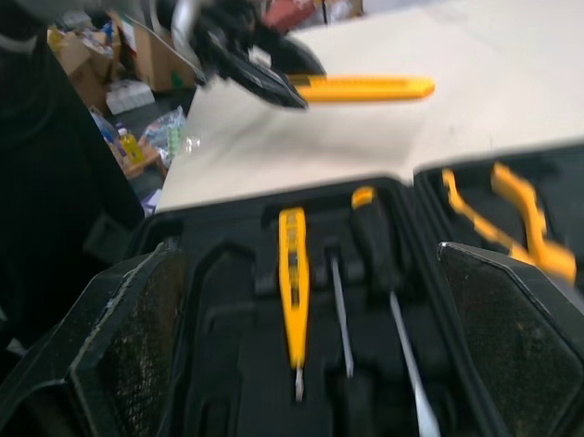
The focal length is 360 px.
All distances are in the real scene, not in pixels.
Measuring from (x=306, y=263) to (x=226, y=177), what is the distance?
0.457ft

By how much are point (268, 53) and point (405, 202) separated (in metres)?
0.171

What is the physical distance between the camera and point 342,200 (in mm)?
248

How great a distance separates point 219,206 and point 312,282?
9.3 centimetres

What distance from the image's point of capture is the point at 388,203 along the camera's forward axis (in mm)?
237

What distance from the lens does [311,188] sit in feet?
0.839

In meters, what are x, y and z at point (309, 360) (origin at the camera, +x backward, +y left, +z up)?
(-0.173, -0.008, -0.068)

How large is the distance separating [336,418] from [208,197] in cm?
20.3

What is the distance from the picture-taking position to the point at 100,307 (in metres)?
0.063

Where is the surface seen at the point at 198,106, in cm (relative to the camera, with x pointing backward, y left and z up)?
(-45.5, 11.8, 14.1)

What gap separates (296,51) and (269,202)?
13.1cm

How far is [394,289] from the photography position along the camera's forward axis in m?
0.192

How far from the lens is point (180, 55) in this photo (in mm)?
277

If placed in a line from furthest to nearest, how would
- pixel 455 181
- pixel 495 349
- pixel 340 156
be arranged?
pixel 340 156 > pixel 455 181 > pixel 495 349

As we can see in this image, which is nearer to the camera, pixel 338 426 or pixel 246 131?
pixel 338 426

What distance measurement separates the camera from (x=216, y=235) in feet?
0.809

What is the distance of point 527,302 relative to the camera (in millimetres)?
65

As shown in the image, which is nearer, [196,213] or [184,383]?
[184,383]

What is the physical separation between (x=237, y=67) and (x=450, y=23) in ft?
1.400

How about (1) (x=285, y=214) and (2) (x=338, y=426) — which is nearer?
(2) (x=338, y=426)

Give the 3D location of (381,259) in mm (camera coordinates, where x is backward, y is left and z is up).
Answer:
(-206, -50, -23)

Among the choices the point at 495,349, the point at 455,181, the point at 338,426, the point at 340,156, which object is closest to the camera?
the point at 495,349

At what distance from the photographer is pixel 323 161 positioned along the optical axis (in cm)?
31.2
